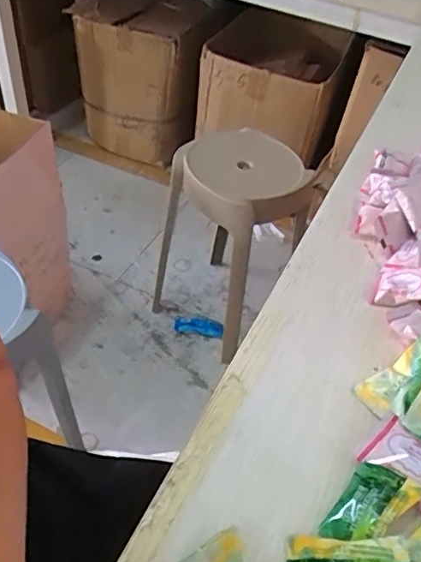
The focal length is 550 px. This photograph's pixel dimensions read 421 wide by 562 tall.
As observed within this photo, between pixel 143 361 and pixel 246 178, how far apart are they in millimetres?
525

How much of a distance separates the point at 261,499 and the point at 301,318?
0.157 meters

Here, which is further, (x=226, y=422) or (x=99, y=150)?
(x=99, y=150)

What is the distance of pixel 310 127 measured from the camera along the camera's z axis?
162.6cm

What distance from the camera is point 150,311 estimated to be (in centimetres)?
150.9

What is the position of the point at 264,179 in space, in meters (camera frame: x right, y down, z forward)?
(0.114, -0.213, 1.174)

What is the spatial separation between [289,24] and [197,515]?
7.364 feet

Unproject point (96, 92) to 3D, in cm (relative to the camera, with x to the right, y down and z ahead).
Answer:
(-41.8, -68.7, 204.1)

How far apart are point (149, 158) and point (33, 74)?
545mm

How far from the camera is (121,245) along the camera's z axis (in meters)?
1.709

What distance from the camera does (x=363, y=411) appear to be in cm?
39.4

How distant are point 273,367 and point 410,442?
109mm

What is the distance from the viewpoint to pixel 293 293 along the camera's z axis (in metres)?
0.475

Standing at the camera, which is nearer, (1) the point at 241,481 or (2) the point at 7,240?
(1) the point at 241,481

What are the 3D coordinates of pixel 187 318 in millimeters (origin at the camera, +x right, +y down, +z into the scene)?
(-60, 99, 1469)

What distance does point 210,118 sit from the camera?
1.797 meters

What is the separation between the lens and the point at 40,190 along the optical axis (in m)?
1.275

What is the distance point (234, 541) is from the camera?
0.300 m

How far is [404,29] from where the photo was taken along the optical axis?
118.3 centimetres

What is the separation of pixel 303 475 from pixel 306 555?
58 mm

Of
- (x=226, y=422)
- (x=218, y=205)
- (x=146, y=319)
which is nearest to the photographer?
(x=226, y=422)

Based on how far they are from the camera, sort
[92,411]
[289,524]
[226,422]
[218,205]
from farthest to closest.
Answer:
[92,411] > [218,205] > [226,422] > [289,524]
